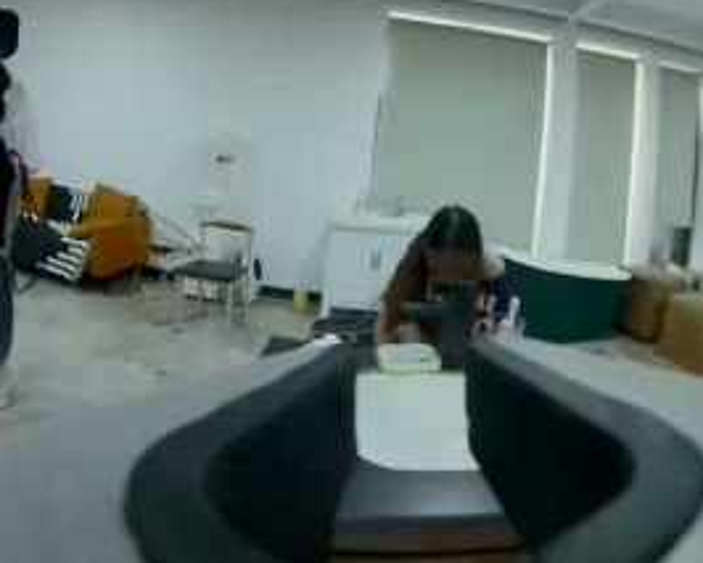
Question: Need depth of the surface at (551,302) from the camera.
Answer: Roughly 108.9 in.

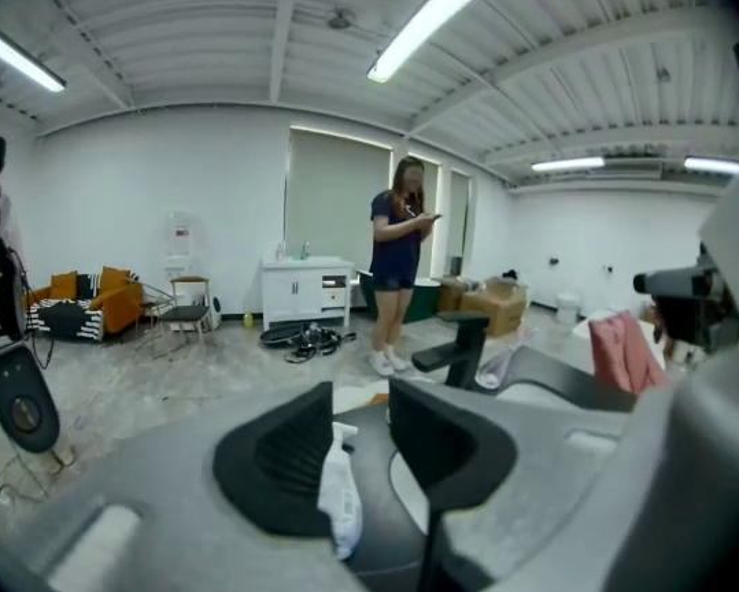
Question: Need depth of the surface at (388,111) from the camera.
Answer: Roughly 87.2 in.

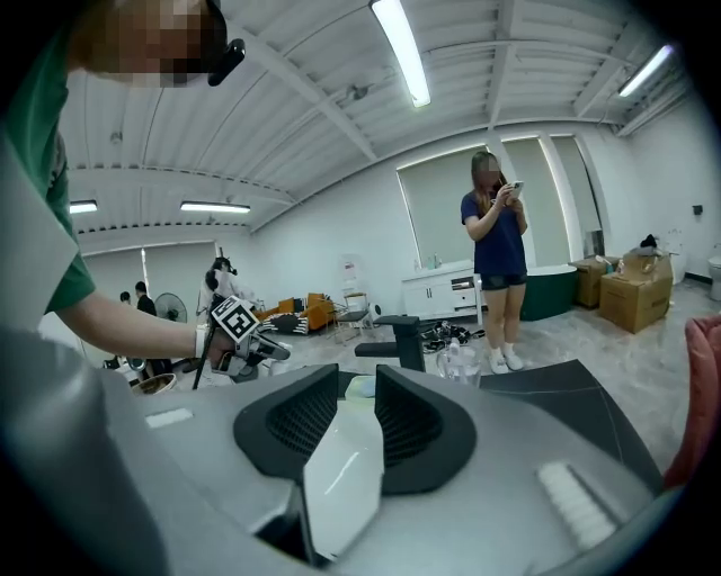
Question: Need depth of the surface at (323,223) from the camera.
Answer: Roughly 126.3 in.

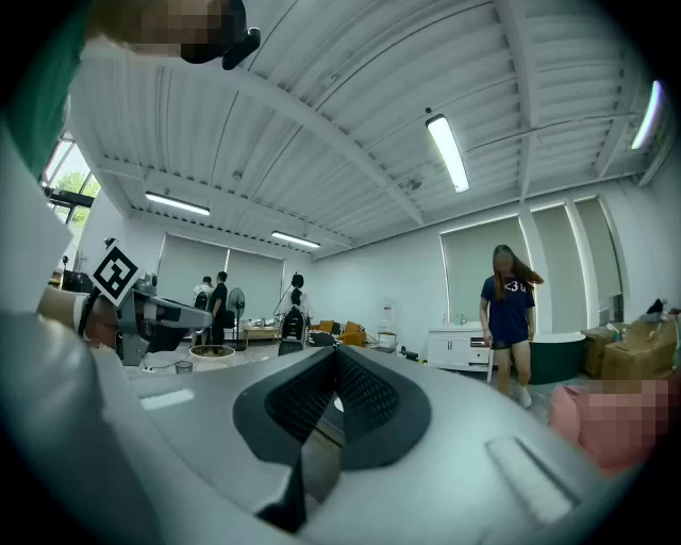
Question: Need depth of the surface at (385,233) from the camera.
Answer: Roughly 138.9 in.

